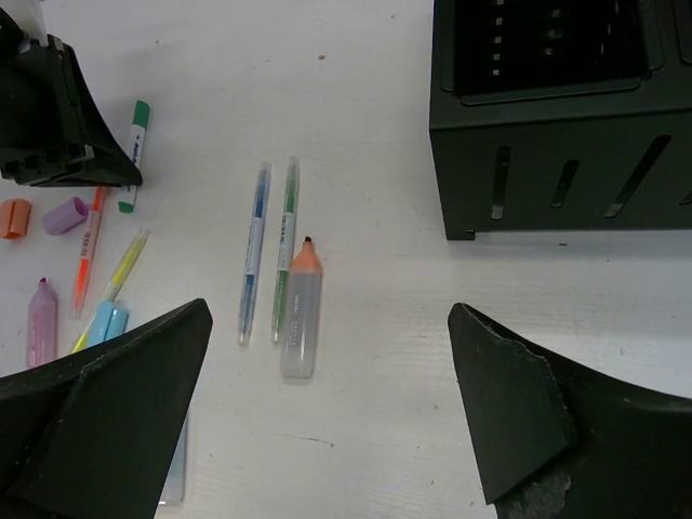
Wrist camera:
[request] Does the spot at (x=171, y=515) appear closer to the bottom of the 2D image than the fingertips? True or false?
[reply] True.
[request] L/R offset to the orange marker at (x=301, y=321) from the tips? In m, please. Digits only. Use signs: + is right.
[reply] -0.026
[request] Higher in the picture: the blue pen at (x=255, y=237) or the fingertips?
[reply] The blue pen at (x=255, y=237).
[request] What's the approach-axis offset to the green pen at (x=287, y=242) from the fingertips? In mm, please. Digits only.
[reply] 142
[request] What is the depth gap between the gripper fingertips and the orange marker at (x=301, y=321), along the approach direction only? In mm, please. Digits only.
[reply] 77
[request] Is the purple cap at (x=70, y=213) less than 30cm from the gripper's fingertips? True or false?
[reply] False.
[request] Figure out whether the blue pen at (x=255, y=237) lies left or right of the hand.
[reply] left
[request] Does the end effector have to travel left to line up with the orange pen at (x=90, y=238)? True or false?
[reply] True.
